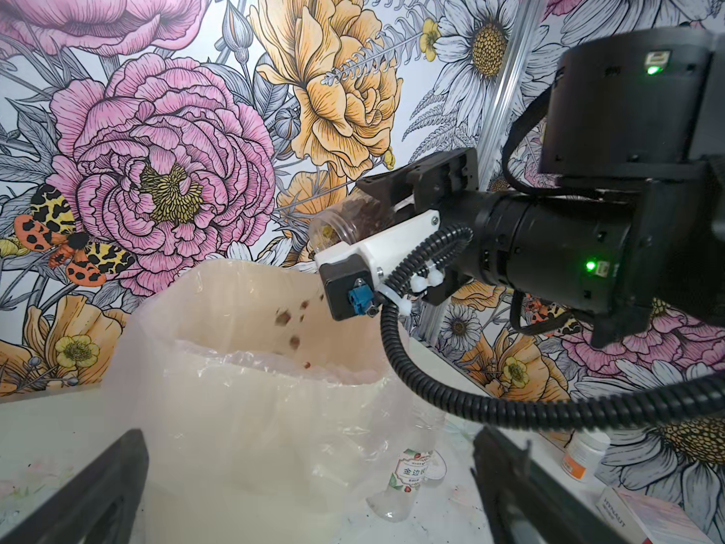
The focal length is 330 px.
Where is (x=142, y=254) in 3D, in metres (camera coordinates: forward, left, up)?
(0.497, 0.359, 0.026)

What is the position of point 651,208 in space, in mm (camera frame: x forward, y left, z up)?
(174, -131, 28)

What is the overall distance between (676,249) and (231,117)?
0.540 meters

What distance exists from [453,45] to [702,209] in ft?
2.323

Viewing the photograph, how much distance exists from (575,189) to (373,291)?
0.402 ft

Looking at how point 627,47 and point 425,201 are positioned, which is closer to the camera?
point 627,47

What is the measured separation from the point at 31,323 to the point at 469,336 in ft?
3.046

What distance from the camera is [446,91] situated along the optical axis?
0.769 meters

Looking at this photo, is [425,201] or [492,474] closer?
[492,474]

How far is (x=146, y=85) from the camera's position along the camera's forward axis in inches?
16.73

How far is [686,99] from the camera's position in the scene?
0.531ft

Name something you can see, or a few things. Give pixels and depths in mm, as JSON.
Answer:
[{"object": "bin liner", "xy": [261, 394], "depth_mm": 216}]

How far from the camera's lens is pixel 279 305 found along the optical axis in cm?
41.1

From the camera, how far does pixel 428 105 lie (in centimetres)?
75.3

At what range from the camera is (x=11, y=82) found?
1.109 feet

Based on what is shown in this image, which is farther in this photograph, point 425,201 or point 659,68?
point 425,201

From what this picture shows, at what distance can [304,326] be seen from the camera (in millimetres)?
416

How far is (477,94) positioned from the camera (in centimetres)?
82.9
